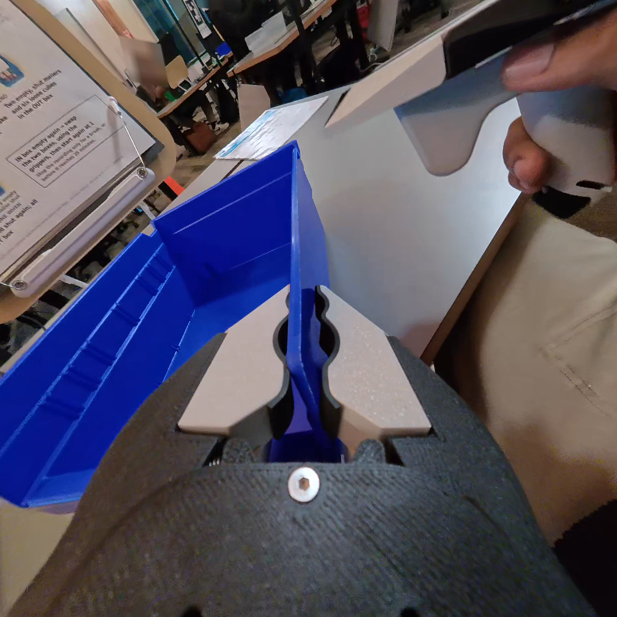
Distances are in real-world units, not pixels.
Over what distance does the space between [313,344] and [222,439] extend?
0.063 metres

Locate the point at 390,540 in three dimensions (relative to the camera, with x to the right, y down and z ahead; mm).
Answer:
(14, 39, 43)

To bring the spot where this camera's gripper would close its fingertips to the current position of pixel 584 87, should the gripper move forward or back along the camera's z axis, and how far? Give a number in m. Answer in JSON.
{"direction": "back", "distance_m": 0.037}

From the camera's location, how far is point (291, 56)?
1.954 meters

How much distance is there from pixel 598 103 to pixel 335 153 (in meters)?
0.370

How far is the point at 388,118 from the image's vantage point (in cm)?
41.8

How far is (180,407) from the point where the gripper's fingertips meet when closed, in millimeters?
99

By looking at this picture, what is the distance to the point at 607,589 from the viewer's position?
12.1cm

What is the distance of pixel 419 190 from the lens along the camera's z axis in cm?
29.5

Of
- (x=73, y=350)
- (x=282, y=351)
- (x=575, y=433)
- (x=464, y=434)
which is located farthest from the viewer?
(x=73, y=350)

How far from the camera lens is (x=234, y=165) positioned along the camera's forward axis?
64.1cm

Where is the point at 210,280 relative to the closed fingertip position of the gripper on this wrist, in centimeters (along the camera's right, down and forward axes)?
(-14.0, -2.6, 21.8)

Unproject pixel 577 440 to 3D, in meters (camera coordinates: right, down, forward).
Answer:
(0.185, 0.091, 0.178)

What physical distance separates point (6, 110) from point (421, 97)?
1.418 feet

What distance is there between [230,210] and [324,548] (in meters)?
0.331

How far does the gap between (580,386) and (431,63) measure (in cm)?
23.4

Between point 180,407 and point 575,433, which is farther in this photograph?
point 575,433

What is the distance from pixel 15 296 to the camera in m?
0.297

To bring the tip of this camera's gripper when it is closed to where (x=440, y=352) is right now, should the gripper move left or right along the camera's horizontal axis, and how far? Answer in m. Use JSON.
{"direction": "right", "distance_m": 0.137}

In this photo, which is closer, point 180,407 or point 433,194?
point 180,407

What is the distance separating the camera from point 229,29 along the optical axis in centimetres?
223.0

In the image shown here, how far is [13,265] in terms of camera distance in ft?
0.953

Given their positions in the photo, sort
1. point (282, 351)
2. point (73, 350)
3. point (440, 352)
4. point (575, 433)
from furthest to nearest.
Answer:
point (440, 352), point (73, 350), point (575, 433), point (282, 351)

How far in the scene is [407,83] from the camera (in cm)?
11.5

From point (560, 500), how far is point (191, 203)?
42.2cm

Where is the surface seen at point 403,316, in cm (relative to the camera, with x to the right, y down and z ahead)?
(8.1, 0.6, 22.0)
